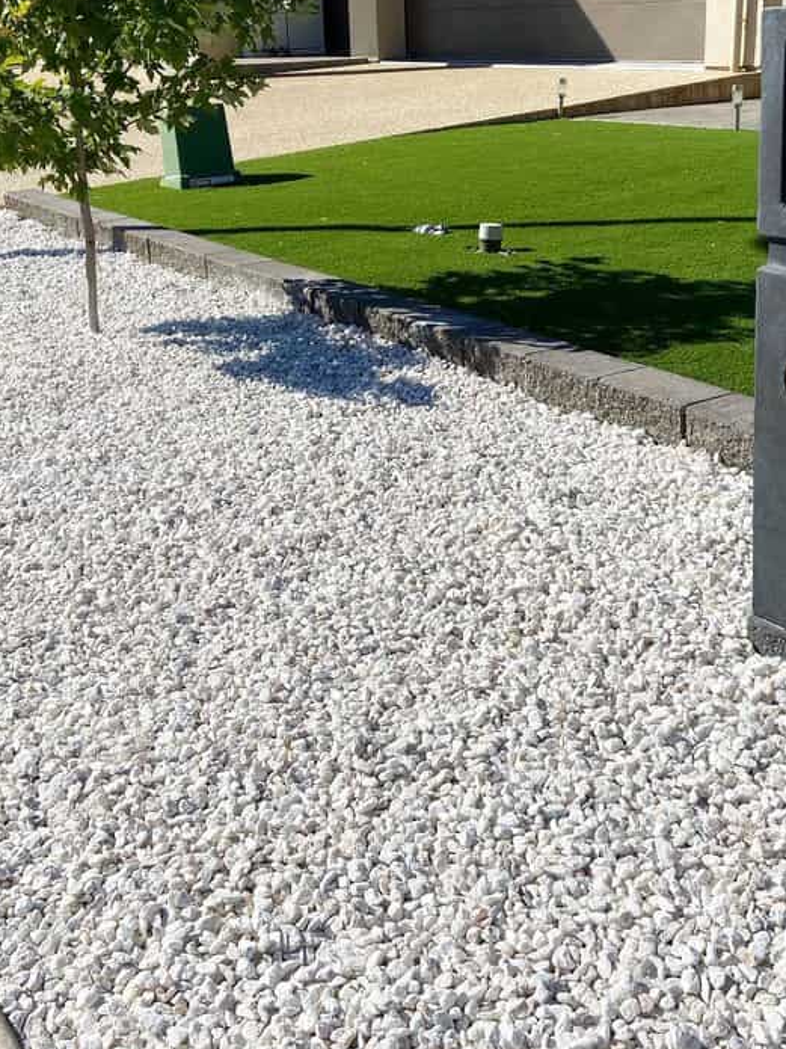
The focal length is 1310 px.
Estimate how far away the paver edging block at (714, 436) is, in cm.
411.7
